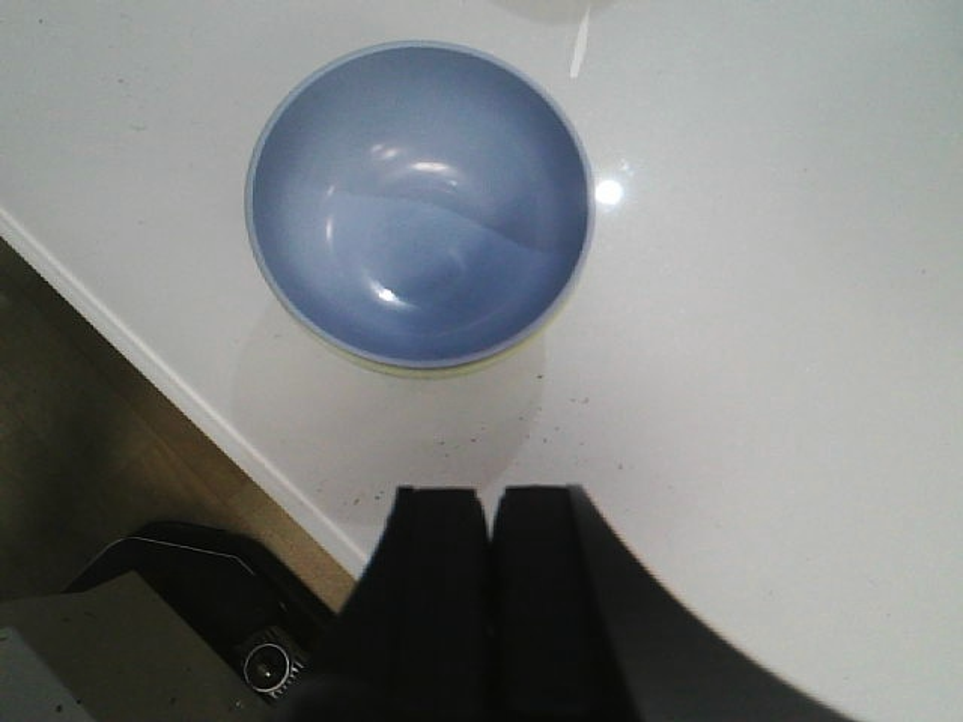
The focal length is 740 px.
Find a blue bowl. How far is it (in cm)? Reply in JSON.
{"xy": [419, 206], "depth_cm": 34.2}
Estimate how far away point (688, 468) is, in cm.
32.7
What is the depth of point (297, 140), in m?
0.301
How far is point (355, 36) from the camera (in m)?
0.399
